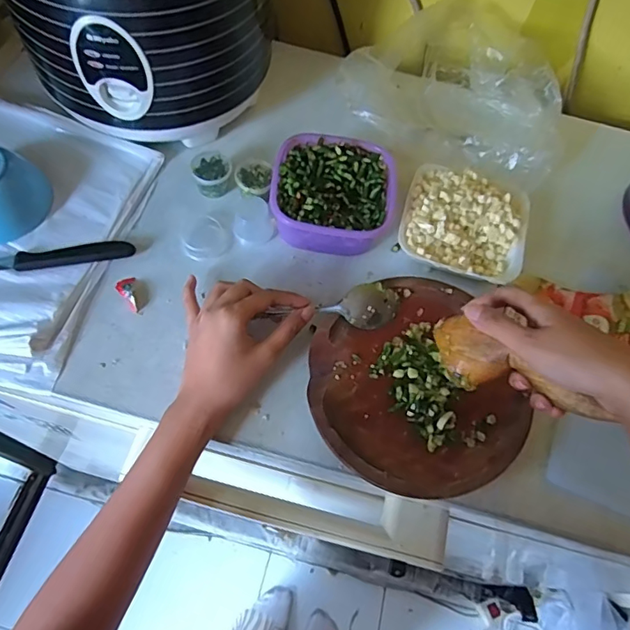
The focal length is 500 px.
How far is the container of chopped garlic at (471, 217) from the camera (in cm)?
51.0
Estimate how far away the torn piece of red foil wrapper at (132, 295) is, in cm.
47.3
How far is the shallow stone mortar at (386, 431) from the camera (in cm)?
43.7
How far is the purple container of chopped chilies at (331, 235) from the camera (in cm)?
50.6
